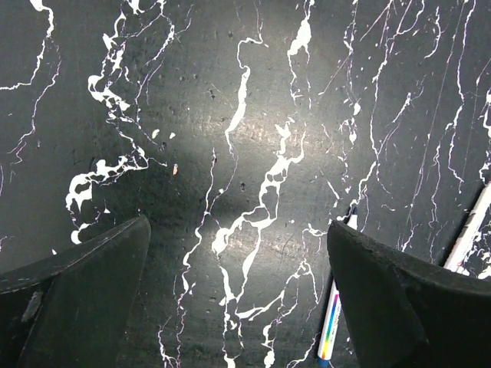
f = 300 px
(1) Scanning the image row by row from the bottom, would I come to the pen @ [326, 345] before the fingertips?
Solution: Yes.
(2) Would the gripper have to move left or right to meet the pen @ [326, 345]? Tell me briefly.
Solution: The lateral correction needed for the pen @ [326, 345] is to the right.
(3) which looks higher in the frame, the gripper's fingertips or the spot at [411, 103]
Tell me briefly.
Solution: The spot at [411, 103] is higher in the frame.
